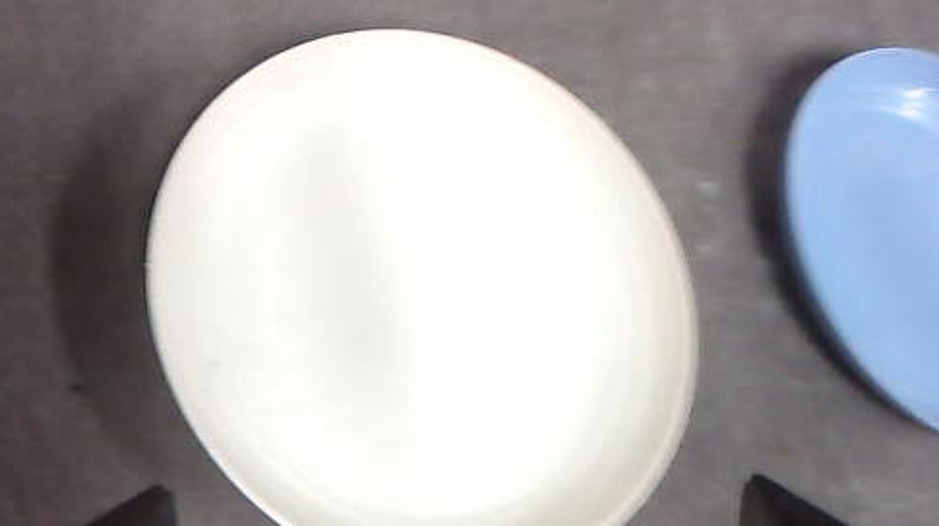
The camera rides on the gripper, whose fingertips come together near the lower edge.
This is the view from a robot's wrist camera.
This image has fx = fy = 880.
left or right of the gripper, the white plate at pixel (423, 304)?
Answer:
left
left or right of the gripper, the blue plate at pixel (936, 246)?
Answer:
right
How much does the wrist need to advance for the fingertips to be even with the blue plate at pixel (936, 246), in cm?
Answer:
31.4 centimetres
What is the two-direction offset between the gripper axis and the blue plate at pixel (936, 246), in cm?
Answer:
23.4 centimetres right, then 6.0 centimetres down
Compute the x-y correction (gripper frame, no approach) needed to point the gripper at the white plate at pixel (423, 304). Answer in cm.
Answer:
1.6 centimetres left, then 4.9 centimetres down
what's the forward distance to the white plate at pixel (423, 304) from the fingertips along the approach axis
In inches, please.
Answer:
8.1 inches
